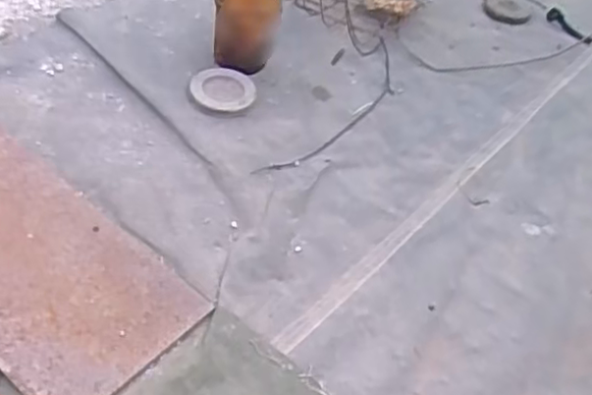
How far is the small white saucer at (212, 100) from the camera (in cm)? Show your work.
Opposite edges: (188, 84), (256, 96)
Actual size ≈ 12.8 cm
Apparent size = √((256 − 188)² + (96 − 84)²) = 69 px
Focal length ≈ 660 px
Distance = focal length × actual size / apparent size = 660 × 12.8 / 69 = 122.4 cm
